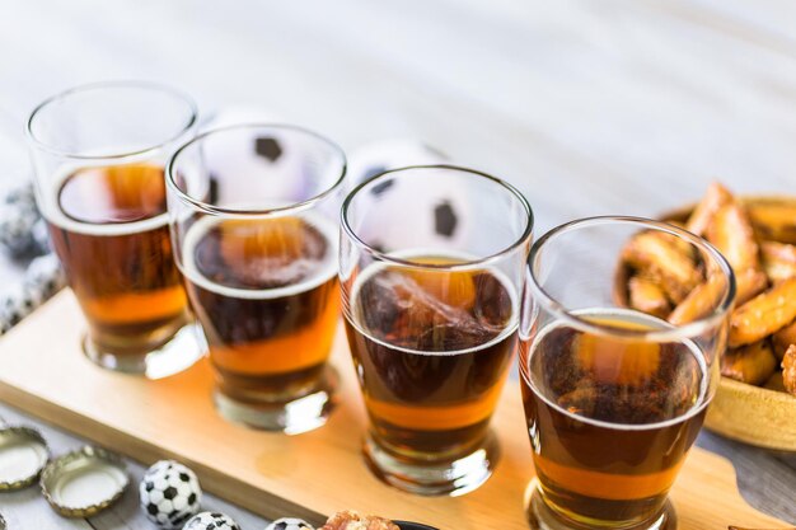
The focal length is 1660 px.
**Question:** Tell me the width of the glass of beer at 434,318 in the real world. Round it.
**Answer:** 0.06 m

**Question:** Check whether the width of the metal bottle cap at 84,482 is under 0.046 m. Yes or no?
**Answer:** yes

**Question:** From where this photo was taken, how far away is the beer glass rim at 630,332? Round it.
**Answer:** 0.50 m

